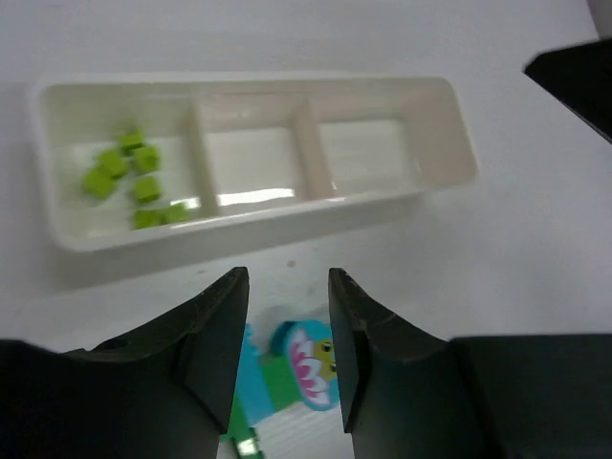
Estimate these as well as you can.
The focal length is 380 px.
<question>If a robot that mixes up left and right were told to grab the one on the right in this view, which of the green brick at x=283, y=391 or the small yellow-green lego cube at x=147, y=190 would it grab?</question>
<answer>the small yellow-green lego cube</answer>
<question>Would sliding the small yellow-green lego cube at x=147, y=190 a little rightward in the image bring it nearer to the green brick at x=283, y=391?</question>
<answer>yes</answer>
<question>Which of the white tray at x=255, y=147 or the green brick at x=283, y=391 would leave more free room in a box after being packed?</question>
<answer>the green brick</answer>
